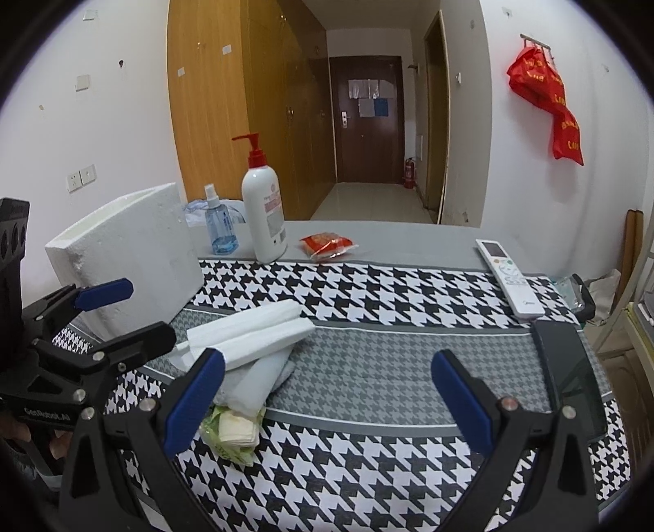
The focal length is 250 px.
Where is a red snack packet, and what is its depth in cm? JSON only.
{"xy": [321, 246], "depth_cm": 37.1}
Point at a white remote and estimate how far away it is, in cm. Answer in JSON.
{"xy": [525, 305], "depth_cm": 23.4}
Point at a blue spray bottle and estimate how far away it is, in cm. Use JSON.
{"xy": [219, 222], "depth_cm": 39.8}
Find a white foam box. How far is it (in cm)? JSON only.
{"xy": [137, 237], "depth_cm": 21.9}
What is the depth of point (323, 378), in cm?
21.3
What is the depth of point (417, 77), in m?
2.30
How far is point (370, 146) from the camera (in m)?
3.28
